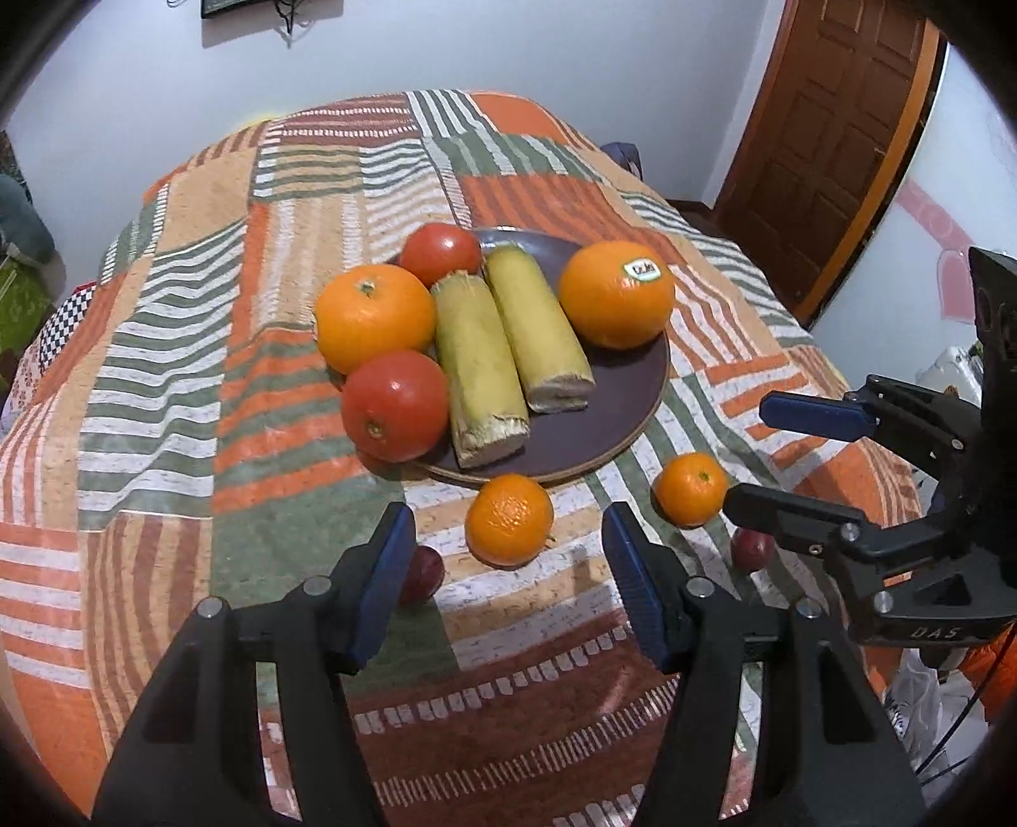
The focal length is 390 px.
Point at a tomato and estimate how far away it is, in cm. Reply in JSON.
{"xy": [397, 394], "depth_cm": 14.6}
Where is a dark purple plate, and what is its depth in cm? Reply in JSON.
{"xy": [573, 443], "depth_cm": 18.9}
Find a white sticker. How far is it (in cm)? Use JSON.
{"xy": [644, 268], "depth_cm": 18.6}
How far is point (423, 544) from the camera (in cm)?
15.7
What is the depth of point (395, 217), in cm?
30.1
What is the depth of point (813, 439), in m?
0.204
